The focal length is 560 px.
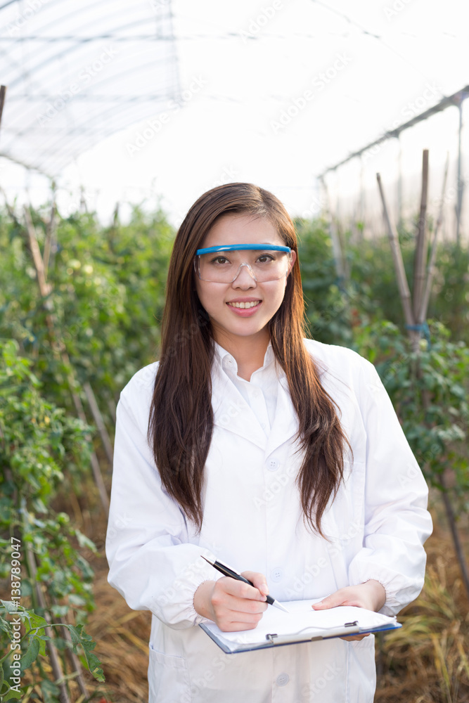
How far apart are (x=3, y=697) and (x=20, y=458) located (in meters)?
0.71

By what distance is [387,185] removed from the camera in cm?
710

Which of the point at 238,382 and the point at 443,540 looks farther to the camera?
the point at 443,540

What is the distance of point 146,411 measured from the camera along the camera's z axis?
4.34 ft

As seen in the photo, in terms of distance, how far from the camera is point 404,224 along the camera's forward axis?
5.25m

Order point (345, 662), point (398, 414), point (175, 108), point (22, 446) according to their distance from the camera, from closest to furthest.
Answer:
point (345, 662) < point (22, 446) < point (398, 414) < point (175, 108)

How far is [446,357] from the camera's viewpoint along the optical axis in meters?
2.24

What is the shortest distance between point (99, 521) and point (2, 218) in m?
2.31

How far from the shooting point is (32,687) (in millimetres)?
1715

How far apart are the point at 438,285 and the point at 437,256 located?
0.69ft

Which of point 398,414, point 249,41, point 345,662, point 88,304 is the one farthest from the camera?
point 249,41

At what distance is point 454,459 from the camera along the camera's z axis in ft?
7.79

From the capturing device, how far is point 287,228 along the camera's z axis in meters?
1.34

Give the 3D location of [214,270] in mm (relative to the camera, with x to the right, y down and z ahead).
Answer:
(-47, -187, 1283)

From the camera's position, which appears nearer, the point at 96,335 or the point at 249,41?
the point at 96,335

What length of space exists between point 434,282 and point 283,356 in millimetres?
3057

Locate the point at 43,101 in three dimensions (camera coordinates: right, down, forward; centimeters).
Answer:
(-256, -334, 746)

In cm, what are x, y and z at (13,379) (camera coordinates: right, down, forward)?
(-78, 10, 197)

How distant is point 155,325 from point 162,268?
0.64 meters

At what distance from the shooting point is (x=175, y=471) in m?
1.25

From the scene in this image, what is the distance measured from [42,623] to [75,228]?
96.6 inches

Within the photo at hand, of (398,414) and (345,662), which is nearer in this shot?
(345,662)

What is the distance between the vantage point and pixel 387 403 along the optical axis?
136cm
